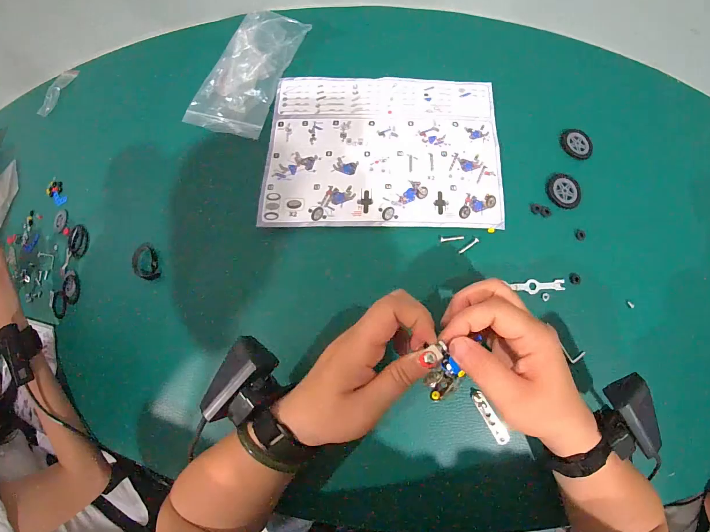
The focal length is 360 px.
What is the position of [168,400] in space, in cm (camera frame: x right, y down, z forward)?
(-20.0, 13.5, 31.6)

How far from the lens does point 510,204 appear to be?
309mm

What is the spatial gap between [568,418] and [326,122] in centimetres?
33.8

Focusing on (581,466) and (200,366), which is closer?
(581,466)

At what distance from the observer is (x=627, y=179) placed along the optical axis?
296mm

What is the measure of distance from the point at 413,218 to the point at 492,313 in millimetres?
132

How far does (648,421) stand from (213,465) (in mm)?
336

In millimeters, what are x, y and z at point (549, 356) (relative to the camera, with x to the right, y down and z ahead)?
(119, 56, 191)

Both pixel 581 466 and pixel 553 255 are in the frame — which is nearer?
pixel 581 466

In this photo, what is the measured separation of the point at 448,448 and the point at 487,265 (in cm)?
17.0

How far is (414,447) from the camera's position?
282 mm

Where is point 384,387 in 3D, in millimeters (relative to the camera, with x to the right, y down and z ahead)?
(17, 75, 211)

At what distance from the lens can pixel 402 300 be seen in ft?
0.709

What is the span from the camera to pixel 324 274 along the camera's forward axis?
0.314 meters

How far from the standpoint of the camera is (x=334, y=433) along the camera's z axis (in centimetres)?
21.2

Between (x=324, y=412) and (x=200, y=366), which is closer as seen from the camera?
(x=324, y=412)

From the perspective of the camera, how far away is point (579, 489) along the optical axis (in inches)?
7.78

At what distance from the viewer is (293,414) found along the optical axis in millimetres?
219

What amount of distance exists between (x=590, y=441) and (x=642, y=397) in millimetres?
49

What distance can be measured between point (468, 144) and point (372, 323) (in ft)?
0.711

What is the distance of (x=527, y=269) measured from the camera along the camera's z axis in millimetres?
298
